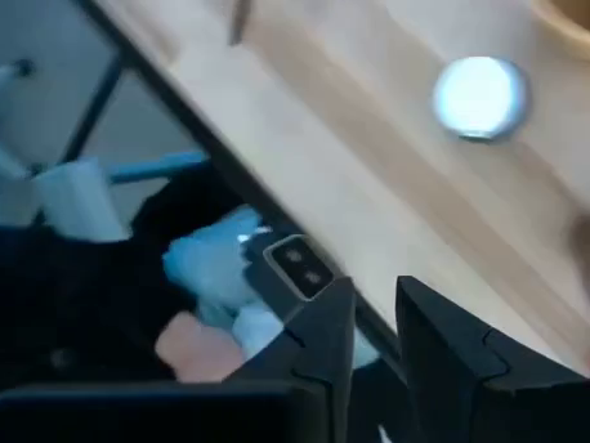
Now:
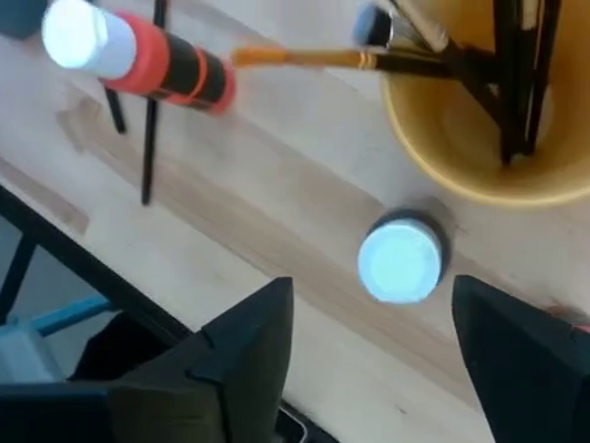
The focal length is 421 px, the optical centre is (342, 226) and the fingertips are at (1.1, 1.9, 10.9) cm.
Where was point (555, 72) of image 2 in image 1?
out of view
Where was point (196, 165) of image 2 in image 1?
[289, 12]
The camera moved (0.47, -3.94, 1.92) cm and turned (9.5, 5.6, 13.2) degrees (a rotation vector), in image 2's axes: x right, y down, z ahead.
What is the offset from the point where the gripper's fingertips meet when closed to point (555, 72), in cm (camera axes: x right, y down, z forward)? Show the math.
In image 1: out of view, so can't triangulate
Estimated depth ≈ 18.3 cm
Right of the camera = (x − centre x) × depth ÷ focal length = (555 − 342) × 18.3 ÷ 421 = 9.3 cm
Down from the camera = (y − centre y) × depth ÷ focal length = (72 − 226) × 18.3 ÷ 421 = -6.7 cm
Offset = (right, down, depth) − fingertips = (9.3, -6.7, 18.3) − (1.1, 1.9, 10.9) = (8.2, -8.6, 7.4) cm
Would closing now pinch that exact spot? no
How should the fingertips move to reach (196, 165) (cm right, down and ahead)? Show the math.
In image 1: (289, 12)
Lens distortion: small
Corrected for the turn = (289, 12) rotated by (-9.5, -5.6, -13.2) degrees = (214, 111)
Disparity in y = 111 − 165 = -54 px
Pixels from centre = 111 − 226 = -115 px
Depth = (focal length × move down − pixels from centre × move ahead) ÷ disparity = (421 × (-3.94) − (-115) × 1.92) ÷ (-54) = (-1658.74 − (-220.8)) ÷ (-54) = -1437.94 ÷ (-54) = 26.6 cm
Right of the camera = (x − centre x) × depth ÷ focal length = (196 − 342) × 26.6 ÷ 421 = -9.2 cm
Down from the camera = (y − centre y) × depth ÷ focal length = (165 − 226) × 26.6 ÷ 421 = -3.9 cm
Offset = (right, down, depth) − fingertips = (-9.2, -3.9, 26.6) − (1.1, 1.9, 10.9) = (-10.3, -5.8, 15.7) cm
Would closing now pinch that exact spot? no
